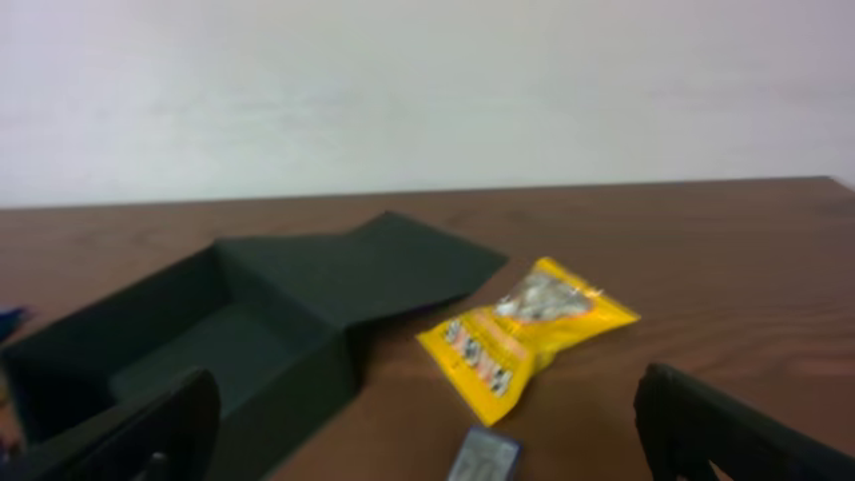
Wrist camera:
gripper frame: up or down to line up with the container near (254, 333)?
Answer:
down
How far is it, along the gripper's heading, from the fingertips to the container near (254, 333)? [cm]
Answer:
27.2
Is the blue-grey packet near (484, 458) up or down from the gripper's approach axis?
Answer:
down
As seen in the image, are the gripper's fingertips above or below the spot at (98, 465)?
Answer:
Above.
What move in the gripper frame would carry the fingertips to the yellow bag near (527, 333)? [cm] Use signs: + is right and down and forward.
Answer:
[7.9, 13.6, 20.6]
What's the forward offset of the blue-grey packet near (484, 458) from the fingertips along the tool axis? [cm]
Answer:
12.9
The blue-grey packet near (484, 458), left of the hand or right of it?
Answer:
right
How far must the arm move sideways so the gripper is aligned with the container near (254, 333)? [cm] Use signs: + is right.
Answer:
-16.7
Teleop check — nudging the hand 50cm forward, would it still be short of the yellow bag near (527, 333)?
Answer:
Nope.
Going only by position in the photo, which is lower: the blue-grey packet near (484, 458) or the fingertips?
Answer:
The blue-grey packet near (484, 458).
